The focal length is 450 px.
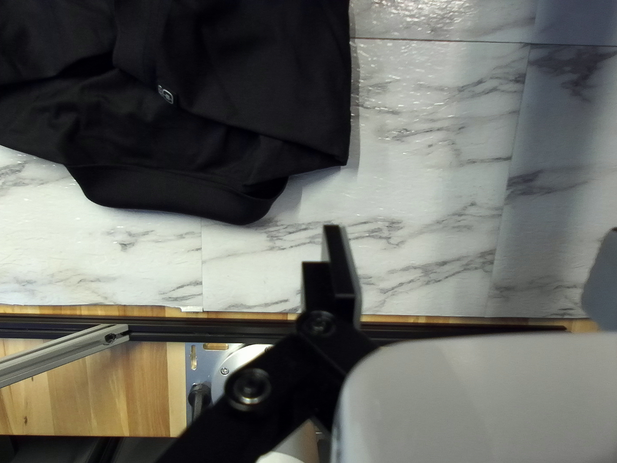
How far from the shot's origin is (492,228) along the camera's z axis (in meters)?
0.477

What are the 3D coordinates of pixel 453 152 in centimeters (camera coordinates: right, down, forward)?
(14.1, -7.7, 45.2)

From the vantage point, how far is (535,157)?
46.0 centimetres

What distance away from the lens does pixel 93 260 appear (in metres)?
0.453

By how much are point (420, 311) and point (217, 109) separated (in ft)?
0.975

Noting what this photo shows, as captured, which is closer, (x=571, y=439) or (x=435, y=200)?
(x=571, y=439)

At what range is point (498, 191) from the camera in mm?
467

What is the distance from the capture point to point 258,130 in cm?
40.1

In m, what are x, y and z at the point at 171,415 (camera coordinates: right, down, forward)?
(-0.159, 0.213, 0.516)

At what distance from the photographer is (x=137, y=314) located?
47.4 cm

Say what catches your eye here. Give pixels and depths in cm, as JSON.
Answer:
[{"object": "shirt", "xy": [225, 94], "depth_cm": 39.3}]

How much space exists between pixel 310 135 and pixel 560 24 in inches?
9.83

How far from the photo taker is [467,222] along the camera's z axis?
0.473 meters

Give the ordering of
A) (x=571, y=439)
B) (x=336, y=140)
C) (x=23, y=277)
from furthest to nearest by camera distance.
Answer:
1. (x=23, y=277)
2. (x=336, y=140)
3. (x=571, y=439)

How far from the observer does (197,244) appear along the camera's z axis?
0.457m

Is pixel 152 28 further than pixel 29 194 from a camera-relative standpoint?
No

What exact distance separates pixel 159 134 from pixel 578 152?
40.8 centimetres

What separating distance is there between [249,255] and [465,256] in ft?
0.740
